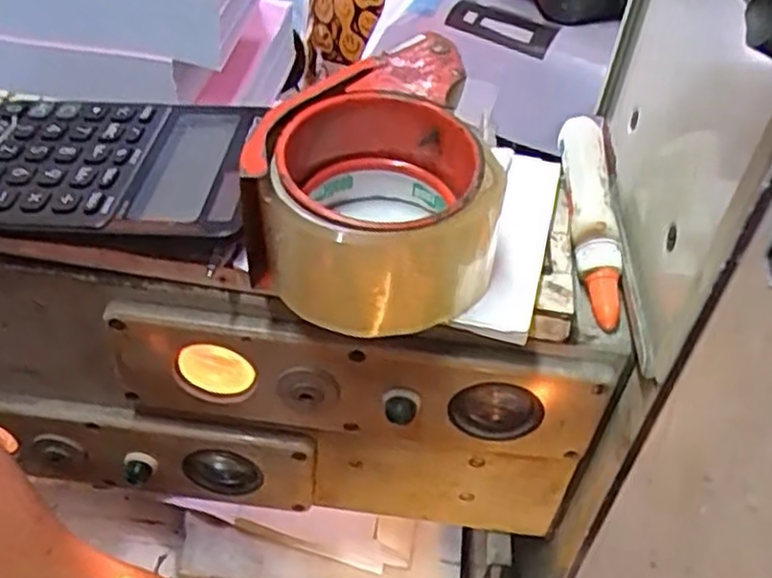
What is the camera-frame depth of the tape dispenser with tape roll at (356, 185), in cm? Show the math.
Edge pixels: (417, 35), (415, 333)
True span across the view ≈ 12.5 cm
Span in pixels = √((417 − 415)² + (333 − 35)²) = 298 px
Focal length ≈ 750 px
Depth = focal length × true span ÷ span in pixels = 750 × 12.5 ÷ 298 = 31.5 cm
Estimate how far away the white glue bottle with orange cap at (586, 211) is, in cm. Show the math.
Edge pixels: (579, 115), (607, 333)
True span across the view ≈ 10.2 cm
Span in pixels = √((607 − 579)² + (333 − 115)²) = 220 px
Depth = focal length × true span ÷ span in pixels = 750 × 10.2 ÷ 220 = 34.8 cm
